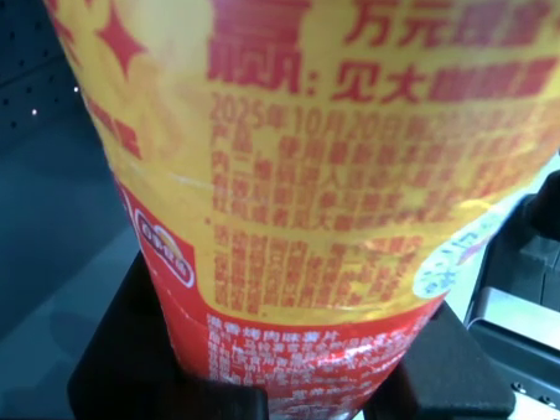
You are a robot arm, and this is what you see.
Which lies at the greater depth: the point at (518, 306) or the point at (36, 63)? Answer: the point at (518, 306)
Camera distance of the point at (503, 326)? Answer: 465 millimeters
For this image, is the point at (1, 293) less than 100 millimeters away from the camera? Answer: nope
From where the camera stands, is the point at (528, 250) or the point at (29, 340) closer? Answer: the point at (29, 340)
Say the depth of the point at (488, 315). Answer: 477 millimeters
